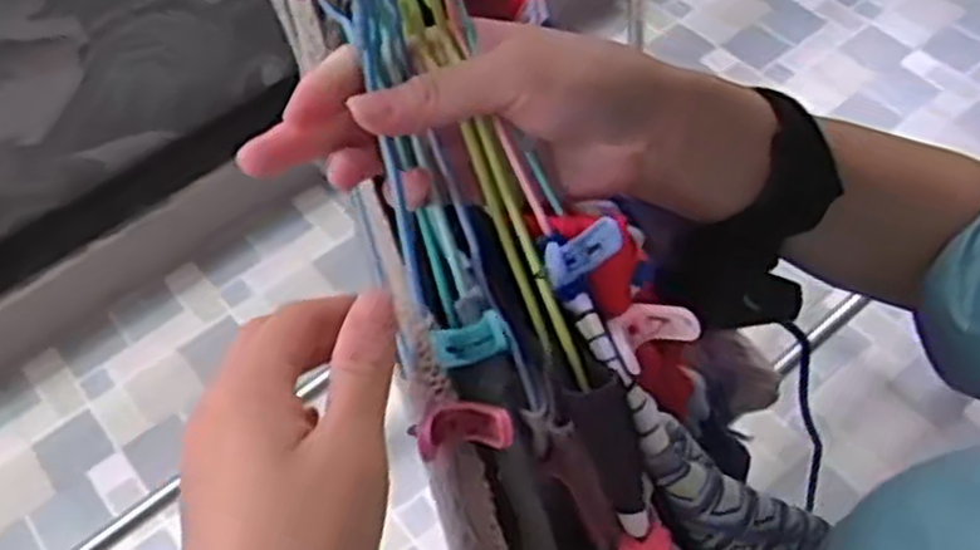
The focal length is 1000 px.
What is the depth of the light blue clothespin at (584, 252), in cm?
34.8
